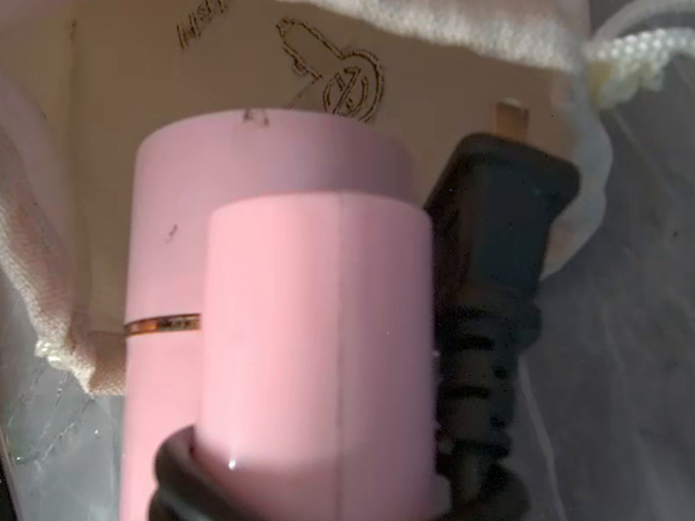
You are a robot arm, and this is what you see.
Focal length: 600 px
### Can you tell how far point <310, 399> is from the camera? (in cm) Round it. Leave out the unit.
7

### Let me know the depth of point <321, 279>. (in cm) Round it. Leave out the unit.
7

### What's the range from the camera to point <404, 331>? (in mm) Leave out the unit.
72

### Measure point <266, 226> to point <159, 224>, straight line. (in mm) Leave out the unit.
48

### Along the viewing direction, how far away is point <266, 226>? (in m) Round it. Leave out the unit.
0.07

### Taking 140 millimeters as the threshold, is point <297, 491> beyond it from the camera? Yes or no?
no

